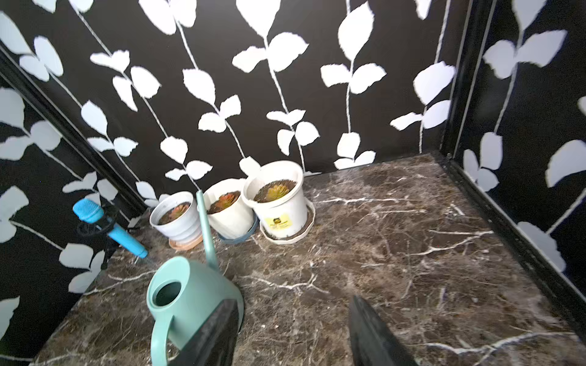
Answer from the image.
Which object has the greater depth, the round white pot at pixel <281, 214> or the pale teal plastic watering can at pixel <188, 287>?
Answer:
The round white pot is further.
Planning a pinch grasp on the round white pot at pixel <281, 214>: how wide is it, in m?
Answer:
Around 0.135m across.
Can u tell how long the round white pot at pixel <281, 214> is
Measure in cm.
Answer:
I'd put the round white pot at pixel <281, 214> at 19.6cm.
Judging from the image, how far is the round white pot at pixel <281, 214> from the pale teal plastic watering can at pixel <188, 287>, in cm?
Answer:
My estimate is 24.0cm.
